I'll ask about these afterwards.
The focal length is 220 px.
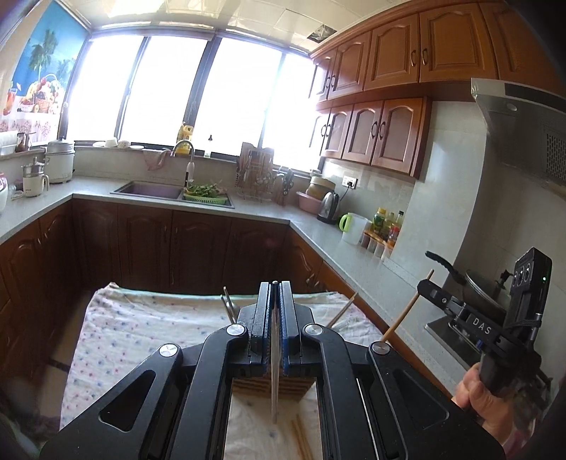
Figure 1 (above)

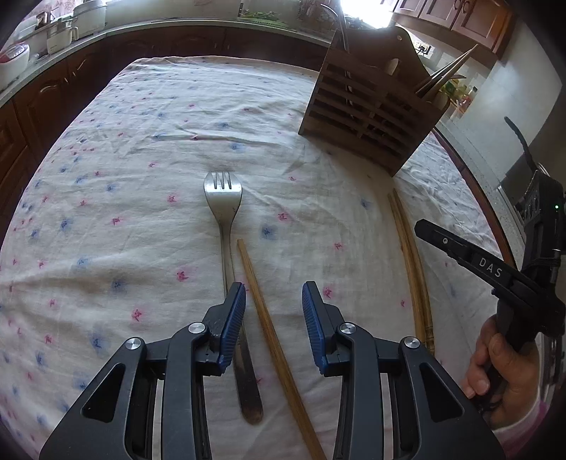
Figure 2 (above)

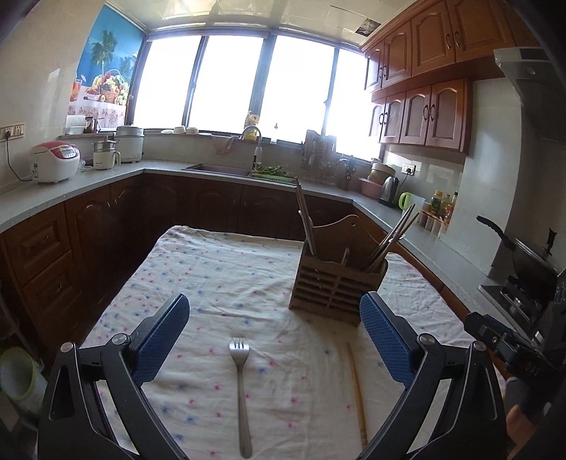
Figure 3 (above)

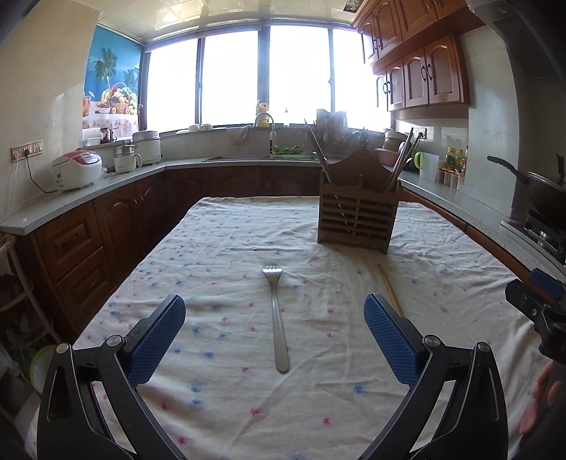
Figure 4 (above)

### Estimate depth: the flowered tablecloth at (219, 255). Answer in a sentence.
From where the picture was taken, the flowered tablecloth at (219, 255) is about 1.2 feet away.

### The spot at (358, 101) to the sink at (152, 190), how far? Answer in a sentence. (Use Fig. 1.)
Measured point to point, the spot at (358, 101) and the sink at (152, 190) are 5.1 feet apart.

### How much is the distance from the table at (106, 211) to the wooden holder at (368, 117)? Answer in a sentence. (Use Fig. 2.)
The table at (106, 211) and the wooden holder at (368, 117) are 0.9 feet apart.

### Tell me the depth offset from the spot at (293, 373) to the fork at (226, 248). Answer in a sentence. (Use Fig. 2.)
Taking the spot at (293, 373) as the reference, the fork at (226, 248) is farther away by 0.1 feet.

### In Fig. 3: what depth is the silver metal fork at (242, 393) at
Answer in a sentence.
The silver metal fork at (242, 393) is at a depth of 0.7 feet.

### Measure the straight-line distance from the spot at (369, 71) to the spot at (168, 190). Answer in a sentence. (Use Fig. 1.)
Between the spot at (369, 71) and the spot at (168, 190), the distance is 5.1 feet.

